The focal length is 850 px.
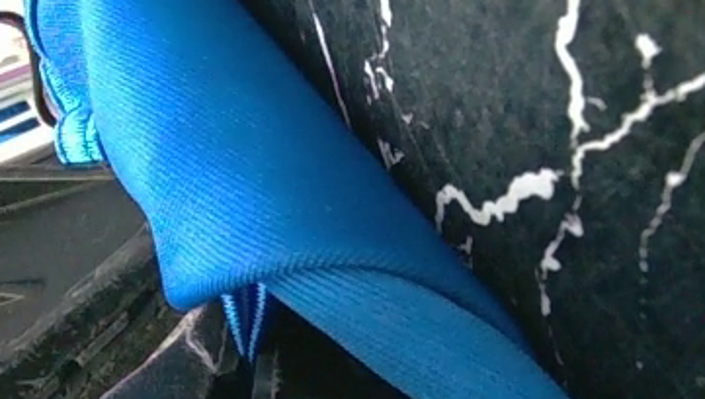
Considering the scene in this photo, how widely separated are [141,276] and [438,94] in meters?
0.06

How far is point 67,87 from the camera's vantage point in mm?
134

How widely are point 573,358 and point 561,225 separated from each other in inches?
0.56

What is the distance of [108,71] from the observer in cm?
11.1

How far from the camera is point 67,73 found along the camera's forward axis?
0.13 metres

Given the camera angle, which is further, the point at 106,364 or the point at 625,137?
the point at 106,364

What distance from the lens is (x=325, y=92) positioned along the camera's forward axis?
10.8 cm

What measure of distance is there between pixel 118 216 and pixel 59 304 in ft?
0.05

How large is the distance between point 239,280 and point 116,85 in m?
0.04

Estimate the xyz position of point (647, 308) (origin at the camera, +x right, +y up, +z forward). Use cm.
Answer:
(2.1, -0.8, 6.2)

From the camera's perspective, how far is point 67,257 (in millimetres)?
128

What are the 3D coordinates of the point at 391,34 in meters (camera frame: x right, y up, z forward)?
(0.004, 0.016, 0.082)

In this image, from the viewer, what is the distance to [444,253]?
0.09 m

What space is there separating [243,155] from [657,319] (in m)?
0.05

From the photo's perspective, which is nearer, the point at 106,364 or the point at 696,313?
the point at 696,313

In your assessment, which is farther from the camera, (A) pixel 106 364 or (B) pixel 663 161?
(A) pixel 106 364

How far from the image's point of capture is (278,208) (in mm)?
87

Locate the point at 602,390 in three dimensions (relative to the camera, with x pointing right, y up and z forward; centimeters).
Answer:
(2.1, -1.6, 7.3)

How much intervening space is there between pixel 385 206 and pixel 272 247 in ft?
0.04

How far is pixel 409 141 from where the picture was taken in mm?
89

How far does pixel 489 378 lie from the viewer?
74 millimetres
